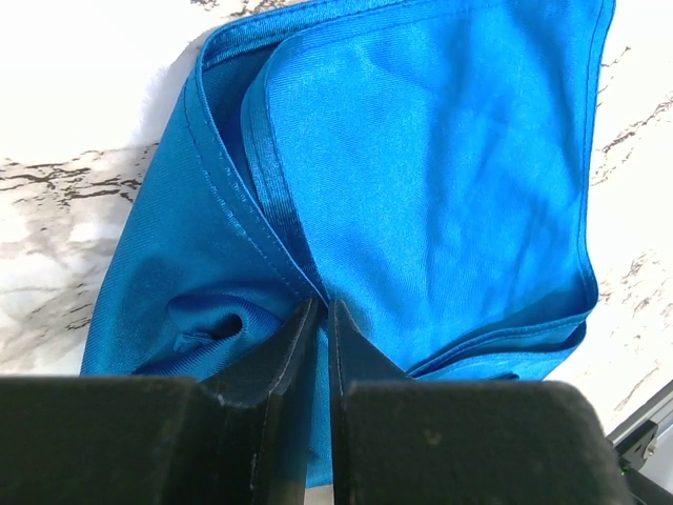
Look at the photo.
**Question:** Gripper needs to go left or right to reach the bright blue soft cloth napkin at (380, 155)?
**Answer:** right

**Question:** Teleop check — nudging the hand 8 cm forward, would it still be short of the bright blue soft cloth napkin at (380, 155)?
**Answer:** no

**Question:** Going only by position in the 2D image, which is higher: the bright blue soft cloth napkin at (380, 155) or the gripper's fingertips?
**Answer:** the bright blue soft cloth napkin at (380, 155)

